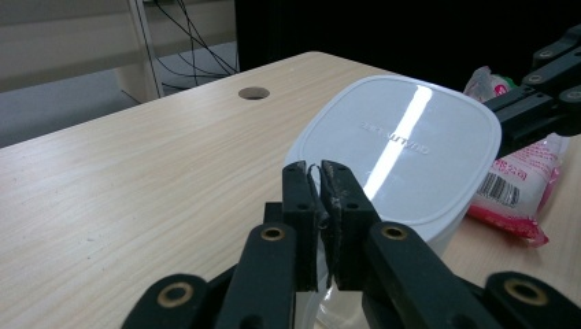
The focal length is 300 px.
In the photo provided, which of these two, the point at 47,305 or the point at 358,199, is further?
the point at 47,305

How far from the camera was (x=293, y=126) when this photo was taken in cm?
42.0

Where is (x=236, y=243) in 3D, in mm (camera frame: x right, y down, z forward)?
(-49, 71, 270)

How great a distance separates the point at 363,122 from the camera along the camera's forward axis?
0.153 metres

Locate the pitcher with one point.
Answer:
(356, 302)

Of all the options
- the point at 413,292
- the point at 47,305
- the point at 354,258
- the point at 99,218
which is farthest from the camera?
the point at 99,218

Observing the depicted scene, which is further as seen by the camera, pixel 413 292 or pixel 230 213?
pixel 230 213

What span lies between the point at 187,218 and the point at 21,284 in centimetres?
16.6

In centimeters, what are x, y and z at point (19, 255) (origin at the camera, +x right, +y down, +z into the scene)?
(-29.5, 9.9, 32.3)

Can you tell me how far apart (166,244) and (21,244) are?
19.3 centimetres

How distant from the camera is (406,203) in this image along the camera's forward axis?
10.2 centimetres

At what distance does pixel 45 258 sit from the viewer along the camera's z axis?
310 mm

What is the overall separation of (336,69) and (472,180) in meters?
0.497

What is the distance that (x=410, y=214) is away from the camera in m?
0.098

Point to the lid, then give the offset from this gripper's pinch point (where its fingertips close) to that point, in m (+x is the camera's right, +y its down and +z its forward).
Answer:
[403,147], offset (0.040, -0.015, 0.016)

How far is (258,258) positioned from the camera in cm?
6.3

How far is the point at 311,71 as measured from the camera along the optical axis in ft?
1.908

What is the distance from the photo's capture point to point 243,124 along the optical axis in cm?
46.3

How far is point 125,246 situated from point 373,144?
0.277m
